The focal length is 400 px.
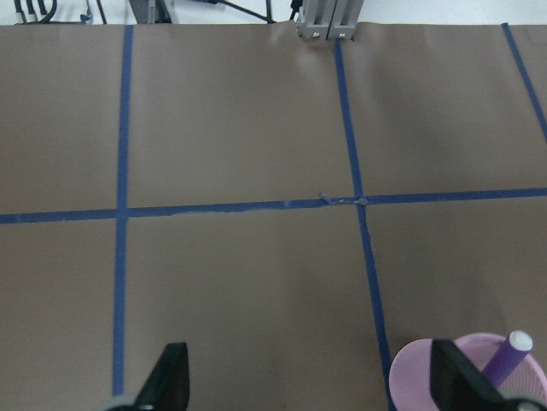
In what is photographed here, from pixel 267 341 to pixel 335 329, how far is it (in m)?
0.069

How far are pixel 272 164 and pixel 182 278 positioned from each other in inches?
5.93

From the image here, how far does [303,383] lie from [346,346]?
54mm

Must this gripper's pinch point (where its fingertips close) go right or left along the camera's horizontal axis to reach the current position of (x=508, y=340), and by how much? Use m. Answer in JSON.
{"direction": "right", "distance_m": 0.156}

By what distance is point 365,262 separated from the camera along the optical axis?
41.1 cm

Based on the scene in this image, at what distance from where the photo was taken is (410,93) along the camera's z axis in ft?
1.510

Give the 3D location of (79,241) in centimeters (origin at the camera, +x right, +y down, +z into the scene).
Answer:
(-19.7, 3.6, 39.5)

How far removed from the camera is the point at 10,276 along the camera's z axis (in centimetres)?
38.3

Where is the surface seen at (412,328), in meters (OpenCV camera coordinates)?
(0.136, 0.125, 0.399)

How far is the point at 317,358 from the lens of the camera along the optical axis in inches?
15.21

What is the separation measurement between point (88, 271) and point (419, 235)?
34.1cm

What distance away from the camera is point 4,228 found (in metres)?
0.393

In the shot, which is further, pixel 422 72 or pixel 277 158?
pixel 422 72

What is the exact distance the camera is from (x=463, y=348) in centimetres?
31.3

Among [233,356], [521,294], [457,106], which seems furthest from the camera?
[457,106]

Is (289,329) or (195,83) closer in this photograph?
(289,329)

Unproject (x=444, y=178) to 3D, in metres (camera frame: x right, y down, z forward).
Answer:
(0.185, -0.029, 0.439)

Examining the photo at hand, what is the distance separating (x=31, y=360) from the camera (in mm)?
368

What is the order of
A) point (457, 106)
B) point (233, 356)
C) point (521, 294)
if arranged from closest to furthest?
point (233, 356) → point (521, 294) → point (457, 106)

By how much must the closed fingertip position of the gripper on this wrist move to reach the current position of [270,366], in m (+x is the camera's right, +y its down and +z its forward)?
(-0.018, 0.097, 0.221)

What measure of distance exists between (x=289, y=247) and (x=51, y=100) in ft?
0.991

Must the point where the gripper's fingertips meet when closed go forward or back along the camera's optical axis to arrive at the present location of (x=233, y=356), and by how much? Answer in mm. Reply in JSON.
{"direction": "forward", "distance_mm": 221}

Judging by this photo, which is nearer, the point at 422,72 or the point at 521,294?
the point at 521,294

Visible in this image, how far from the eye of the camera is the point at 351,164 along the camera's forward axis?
0.435m

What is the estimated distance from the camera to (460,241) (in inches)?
16.68

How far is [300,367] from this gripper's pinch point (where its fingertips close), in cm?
24.4

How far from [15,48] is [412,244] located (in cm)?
48.6
